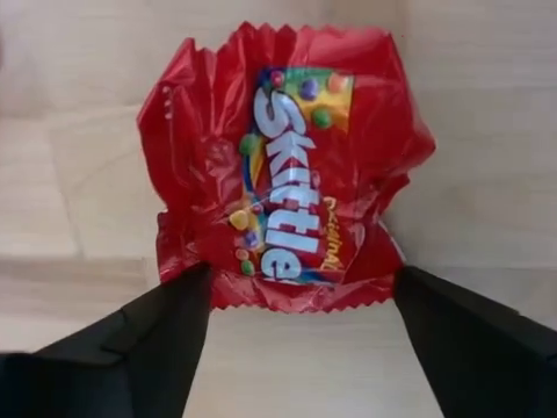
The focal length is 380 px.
**Question:** how far is it the spot at pixel column 238, row 145 to the spot at pixel column 282, row 328
A: 0.050 m
B: 0.078 m
**Answer:** A

**Question:** Does the spot at pixel column 173, row 138 lie beyond 0.12 m of the camera?
A: No
B: Yes
**Answer:** A

**Question:** What's the camera depth reading for the spot at pixel column 13, row 92?
A: 0.054 m
B: 0.133 m
C: 0.084 m
D: 0.209 m
**Answer:** C

**Question:** Need depth of the spot at pixel column 163, row 157 from the camera.
A: 0.160 m
B: 0.035 m
C: 0.017 m
D: 0.075 m
**Answer:** D

